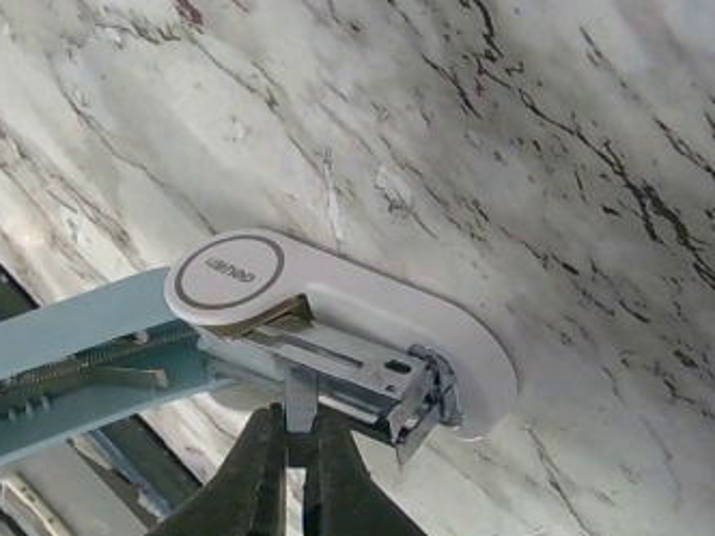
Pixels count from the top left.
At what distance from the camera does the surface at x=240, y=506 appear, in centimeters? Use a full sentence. The camera is separated from the surface at x=240, y=506 by 10 cm.
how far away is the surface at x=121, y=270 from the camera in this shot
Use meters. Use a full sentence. The estimated depth of the surface at x=121, y=270 from the camera is 0.23 m.
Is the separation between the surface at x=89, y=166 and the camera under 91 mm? no
